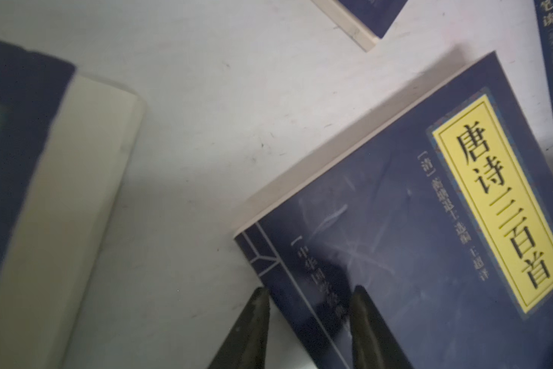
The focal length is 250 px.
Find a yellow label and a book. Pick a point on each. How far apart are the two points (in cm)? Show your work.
Yellow label: at (471, 138), depth ≈ 11.0 cm
Book: at (428, 214), depth ≈ 10.6 cm
Gap in the image plane ≈ 3.6 cm
Depth gap = 11.0 - 10.6 = 0.4 cm
Distance = √(gap in the image plane² + depth gap²) = √(3.6² + 0.4²) = 3.6 cm
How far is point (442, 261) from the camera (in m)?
0.107
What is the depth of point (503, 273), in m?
0.114
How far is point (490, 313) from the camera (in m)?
0.112
